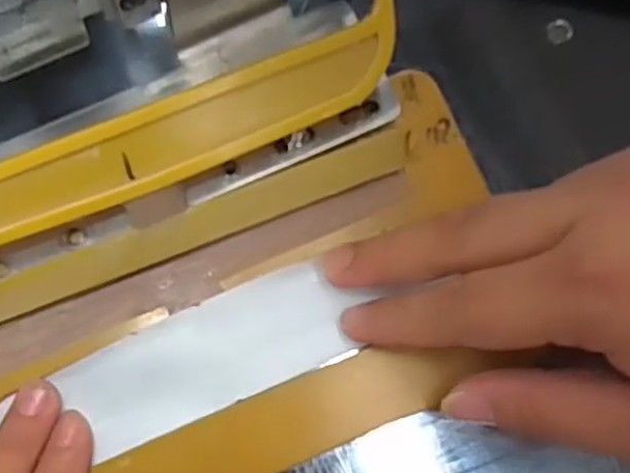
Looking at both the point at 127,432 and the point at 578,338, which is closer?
the point at 578,338

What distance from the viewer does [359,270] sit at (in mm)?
246

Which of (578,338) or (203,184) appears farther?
(203,184)

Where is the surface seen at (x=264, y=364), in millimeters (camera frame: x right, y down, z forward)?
(-19, 47, 249)

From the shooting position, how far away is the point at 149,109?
0.752 feet

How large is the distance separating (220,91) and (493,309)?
0.111 metres

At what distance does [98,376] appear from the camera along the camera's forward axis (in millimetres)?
235

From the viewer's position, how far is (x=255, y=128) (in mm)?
243

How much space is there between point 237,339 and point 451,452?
8.6cm

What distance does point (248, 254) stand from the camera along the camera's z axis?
25.7cm

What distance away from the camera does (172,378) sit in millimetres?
241

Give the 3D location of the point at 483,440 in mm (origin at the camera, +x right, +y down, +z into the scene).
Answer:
(59, 73, 253)

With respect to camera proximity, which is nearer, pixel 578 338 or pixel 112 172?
pixel 578 338

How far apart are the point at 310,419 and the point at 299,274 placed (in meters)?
0.053

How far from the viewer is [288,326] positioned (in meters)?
0.254

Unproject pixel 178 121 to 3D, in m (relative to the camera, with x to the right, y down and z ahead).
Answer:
(-0.046, -0.038, 0.234)

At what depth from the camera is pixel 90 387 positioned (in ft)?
0.768

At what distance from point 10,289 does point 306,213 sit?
111mm

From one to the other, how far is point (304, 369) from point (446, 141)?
0.323ft

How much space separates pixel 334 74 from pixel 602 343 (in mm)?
117

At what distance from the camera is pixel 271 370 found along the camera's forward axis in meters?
0.249
